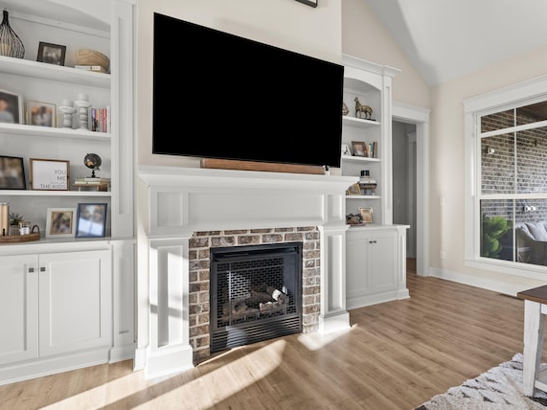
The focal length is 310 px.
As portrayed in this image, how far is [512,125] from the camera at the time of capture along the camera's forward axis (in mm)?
3855

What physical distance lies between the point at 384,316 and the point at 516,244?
210cm

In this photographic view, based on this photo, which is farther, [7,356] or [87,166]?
[87,166]

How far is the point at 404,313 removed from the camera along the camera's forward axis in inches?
123

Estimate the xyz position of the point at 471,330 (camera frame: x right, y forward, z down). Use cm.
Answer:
(169, 271, 108)

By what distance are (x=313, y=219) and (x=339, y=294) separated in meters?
0.73

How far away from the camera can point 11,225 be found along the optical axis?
6.86ft

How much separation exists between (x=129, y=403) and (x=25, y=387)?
2.34ft

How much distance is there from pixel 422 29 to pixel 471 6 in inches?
22.1

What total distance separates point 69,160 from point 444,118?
462 cm

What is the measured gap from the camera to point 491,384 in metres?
1.89

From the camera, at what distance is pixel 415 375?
2011mm

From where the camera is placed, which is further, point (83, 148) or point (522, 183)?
point (522, 183)

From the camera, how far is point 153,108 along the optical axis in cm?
203

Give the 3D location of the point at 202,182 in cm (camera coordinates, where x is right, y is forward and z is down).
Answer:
(-48, 210, -15)

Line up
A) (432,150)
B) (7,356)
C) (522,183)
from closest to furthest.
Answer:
(7,356) < (522,183) < (432,150)

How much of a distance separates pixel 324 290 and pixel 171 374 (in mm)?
1341

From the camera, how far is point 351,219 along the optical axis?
3.56 m

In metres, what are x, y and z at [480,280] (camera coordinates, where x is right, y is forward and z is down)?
(2.66, 4.09, 0.97)

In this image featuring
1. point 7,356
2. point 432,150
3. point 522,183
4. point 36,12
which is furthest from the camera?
point 432,150

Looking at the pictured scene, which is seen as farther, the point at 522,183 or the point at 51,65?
the point at 522,183

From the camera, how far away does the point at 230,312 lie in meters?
2.39

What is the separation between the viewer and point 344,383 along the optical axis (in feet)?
6.27
